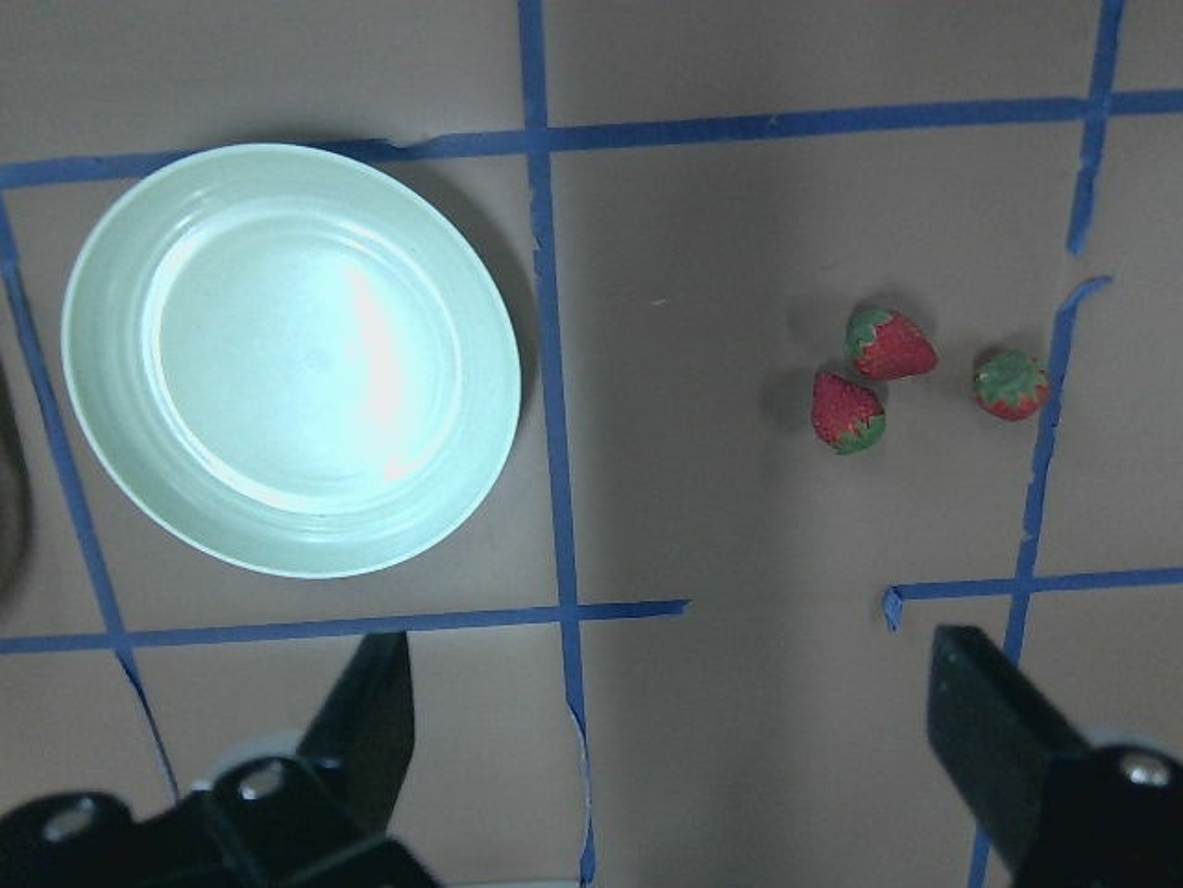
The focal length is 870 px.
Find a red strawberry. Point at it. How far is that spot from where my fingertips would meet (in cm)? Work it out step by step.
Where the fingertips would meet: at (668, 650), depth ≈ 15.9 cm
Red strawberry: at (890, 346), depth ≈ 37.5 cm
Forward = object depth - fingertip depth = 37.5 - 15.9 = 21.6 cm
Right of the fingertips ≈ 11.1 cm
Down from the fingertips ≈ -7.9 cm
Distance = √(forward² + right² + down²) = √(21.6² + 11.1² + (-7.9)²) = 25.5 cm
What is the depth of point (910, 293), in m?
0.40
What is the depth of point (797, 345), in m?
0.40
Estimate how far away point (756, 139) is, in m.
0.37
